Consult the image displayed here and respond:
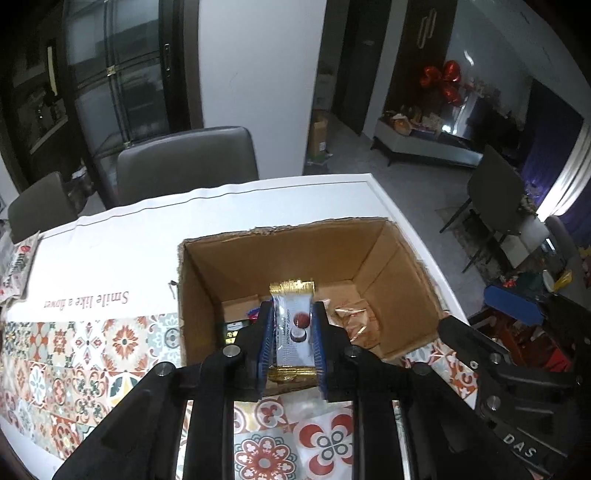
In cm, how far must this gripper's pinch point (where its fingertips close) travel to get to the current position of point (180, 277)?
10.8

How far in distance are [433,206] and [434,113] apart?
114.2cm

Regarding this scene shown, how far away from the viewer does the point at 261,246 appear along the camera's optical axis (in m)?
0.231

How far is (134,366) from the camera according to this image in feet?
0.795

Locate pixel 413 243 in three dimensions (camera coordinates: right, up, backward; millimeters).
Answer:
(255, 17, -433)

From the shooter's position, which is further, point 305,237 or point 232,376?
point 305,237

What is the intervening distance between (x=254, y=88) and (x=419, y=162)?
2135 millimetres

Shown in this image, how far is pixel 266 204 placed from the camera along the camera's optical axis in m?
0.463

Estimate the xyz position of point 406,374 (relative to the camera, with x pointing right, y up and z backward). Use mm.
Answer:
(41, -44, -66)

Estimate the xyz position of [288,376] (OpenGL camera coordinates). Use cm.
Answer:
(-0.2, -6.4, -10.4)

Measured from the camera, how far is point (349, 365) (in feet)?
0.239

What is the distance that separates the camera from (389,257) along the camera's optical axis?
256 millimetres

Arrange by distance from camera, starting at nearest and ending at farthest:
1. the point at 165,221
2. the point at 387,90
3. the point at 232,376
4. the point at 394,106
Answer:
the point at 232,376
the point at 165,221
the point at 387,90
the point at 394,106

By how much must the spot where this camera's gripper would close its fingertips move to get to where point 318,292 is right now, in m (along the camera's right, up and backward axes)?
(0.039, -0.027, -0.206)

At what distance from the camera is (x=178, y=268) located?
7.16 inches

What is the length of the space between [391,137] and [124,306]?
2318 mm

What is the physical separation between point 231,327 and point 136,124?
132.1cm

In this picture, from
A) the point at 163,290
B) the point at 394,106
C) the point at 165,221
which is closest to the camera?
the point at 163,290

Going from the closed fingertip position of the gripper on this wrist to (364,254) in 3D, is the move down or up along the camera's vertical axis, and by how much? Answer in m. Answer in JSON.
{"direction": "up", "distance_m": 0.031}

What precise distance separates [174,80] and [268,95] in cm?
50.9

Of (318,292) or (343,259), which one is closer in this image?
(343,259)

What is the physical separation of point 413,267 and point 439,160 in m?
2.651

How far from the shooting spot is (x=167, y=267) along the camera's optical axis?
0.351 meters

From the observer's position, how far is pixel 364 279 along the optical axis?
323 millimetres

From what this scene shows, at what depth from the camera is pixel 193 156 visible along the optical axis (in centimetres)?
46.9

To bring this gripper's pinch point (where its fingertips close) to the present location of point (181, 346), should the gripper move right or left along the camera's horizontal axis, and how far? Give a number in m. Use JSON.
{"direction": "left", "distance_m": 0.082}

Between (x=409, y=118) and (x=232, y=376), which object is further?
(x=409, y=118)
